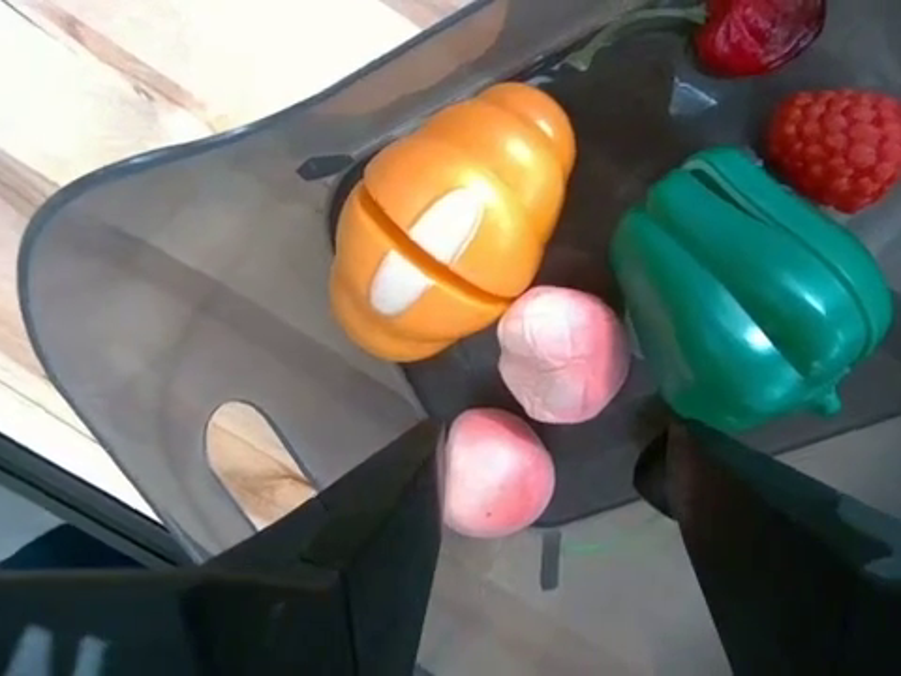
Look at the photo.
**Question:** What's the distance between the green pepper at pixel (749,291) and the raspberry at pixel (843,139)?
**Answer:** 3.8 cm

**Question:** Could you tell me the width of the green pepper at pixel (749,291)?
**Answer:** 5.1 cm

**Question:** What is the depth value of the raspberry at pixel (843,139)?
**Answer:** 11.6 cm

